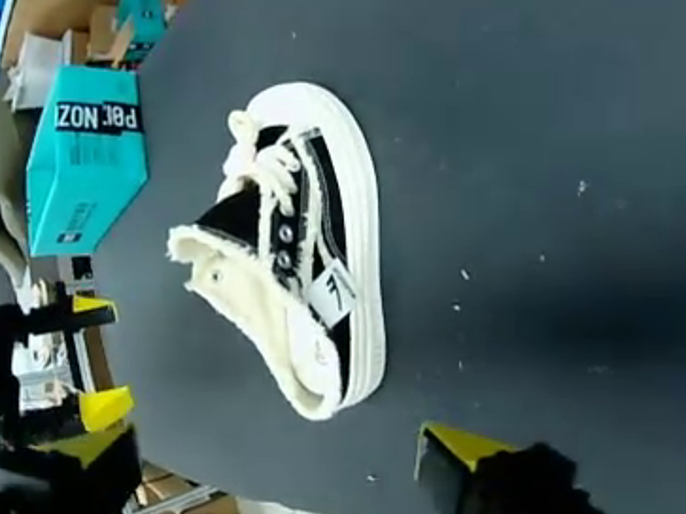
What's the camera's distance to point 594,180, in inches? About 7.7 in from the camera.
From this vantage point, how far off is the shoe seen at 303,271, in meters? About 0.245 m from the camera.
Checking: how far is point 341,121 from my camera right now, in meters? 0.287 m from the camera.
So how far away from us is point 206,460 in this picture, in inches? Close to 18.9 in.
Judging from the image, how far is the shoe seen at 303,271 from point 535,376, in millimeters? Around 164 mm, point to point.
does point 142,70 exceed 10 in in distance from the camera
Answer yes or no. Yes
